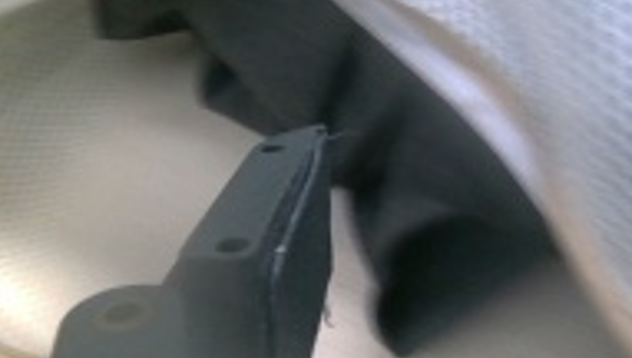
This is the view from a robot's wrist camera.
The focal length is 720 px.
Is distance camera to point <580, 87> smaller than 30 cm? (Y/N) Y
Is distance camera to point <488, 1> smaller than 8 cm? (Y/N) N
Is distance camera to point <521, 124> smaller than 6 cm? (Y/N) N
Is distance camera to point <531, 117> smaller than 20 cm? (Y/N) Y
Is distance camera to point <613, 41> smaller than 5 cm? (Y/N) N
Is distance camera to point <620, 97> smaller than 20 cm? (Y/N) Y
